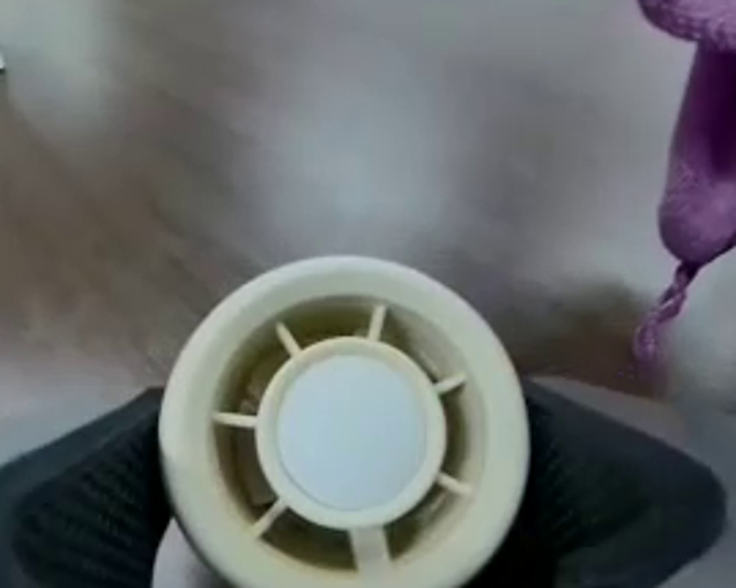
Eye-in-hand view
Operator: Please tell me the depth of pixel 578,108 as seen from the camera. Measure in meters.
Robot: 0.216 meters
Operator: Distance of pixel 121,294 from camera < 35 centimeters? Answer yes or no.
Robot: Yes
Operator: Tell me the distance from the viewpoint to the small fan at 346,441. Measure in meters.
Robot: 0.075 meters
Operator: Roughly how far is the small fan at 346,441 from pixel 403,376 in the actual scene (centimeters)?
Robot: 1.6 centimeters
